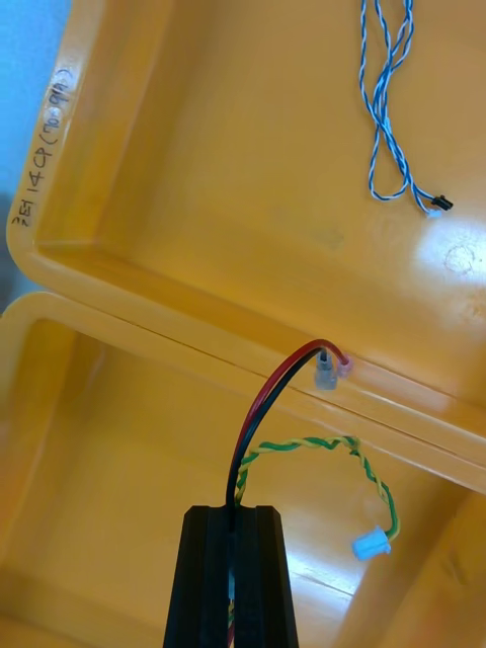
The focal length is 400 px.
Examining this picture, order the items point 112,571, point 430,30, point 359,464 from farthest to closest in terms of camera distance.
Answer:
1. point 112,571
2. point 359,464
3. point 430,30

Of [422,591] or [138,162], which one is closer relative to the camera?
[138,162]

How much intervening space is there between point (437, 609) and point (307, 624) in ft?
0.33

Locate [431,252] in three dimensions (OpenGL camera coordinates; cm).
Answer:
(12.9, 4.6, -25.9)

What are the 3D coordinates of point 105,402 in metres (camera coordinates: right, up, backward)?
(-0.093, -0.057, -0.289)

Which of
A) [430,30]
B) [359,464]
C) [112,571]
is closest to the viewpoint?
[430,30]

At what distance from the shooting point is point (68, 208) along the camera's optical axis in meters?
0.22

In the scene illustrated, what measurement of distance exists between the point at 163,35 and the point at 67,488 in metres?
0.32

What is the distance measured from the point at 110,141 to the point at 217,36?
3.60 inches

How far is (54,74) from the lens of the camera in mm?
187

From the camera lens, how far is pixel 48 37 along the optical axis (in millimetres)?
247

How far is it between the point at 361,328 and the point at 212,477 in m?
0.15

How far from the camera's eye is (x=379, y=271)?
10.37 inches

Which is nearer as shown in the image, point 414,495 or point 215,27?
point 215,27

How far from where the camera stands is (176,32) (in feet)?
0.79

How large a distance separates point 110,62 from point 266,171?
10.6 centimetres

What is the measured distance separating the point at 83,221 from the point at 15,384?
104 mm

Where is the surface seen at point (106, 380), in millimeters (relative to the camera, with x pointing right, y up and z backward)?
(-91, -40, -285)

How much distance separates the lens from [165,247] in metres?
0.27

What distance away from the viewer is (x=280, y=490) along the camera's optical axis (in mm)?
296

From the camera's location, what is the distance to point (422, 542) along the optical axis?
0.981 feet

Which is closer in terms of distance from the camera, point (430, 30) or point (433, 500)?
point (430, 30)

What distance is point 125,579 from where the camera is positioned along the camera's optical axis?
12.49 inches
